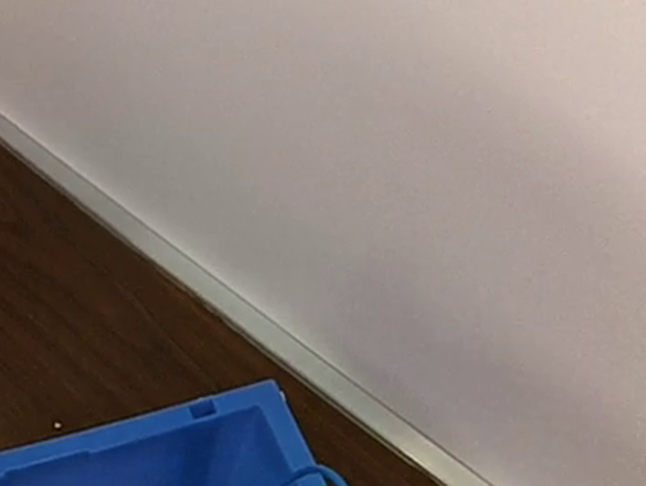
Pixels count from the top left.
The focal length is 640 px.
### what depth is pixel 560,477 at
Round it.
About 38 centimeters

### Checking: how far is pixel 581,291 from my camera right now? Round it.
About 31 centimeters

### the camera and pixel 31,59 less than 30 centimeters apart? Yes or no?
No

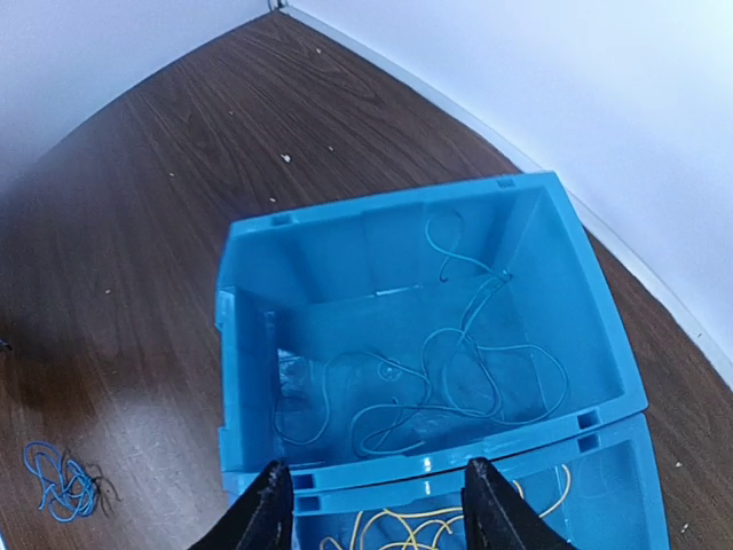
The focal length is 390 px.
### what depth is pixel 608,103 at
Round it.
About 27 centimeters

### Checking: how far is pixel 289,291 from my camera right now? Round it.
About 29 centimeters

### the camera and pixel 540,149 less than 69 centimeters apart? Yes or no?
Yes

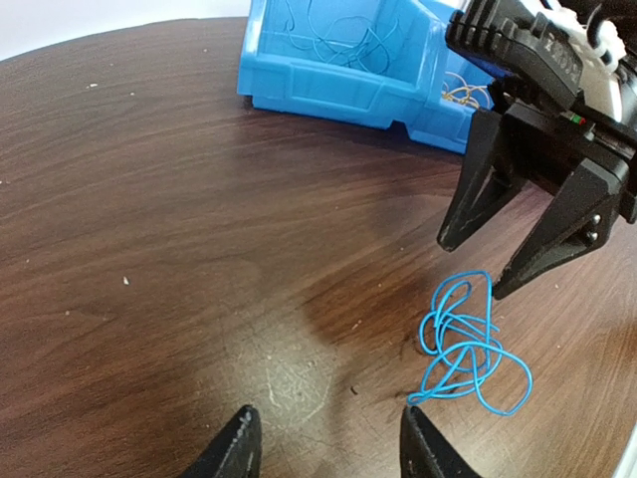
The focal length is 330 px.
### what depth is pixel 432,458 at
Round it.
About 6 centimeters

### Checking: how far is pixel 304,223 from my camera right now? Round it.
About 21 centimeters

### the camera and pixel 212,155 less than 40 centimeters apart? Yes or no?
Yes

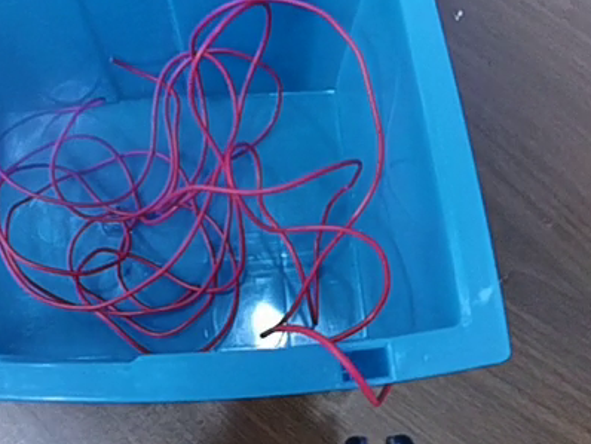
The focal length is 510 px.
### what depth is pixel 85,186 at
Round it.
About 23 centimeters

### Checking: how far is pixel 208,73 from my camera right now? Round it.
About 23 centimeters

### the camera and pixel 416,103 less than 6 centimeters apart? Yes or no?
No

